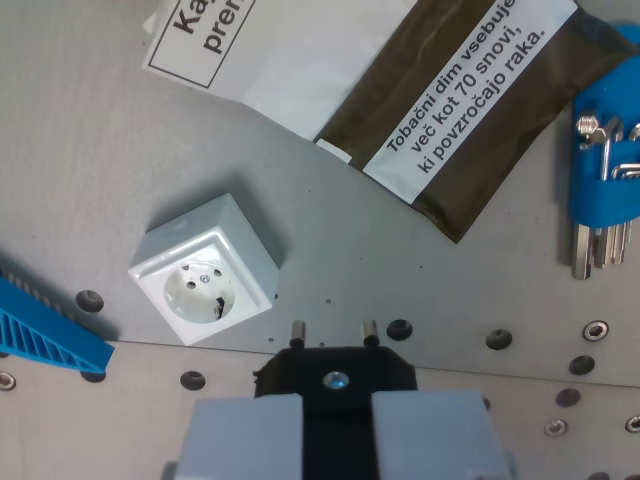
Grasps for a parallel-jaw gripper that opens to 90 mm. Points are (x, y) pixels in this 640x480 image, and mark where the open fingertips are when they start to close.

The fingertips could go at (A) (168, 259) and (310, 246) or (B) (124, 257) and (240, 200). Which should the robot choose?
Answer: B

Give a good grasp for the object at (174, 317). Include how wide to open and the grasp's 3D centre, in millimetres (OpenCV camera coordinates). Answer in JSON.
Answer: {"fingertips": [[190, 200], [284, 301]], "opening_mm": 87, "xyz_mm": [-50, 1, 370]}

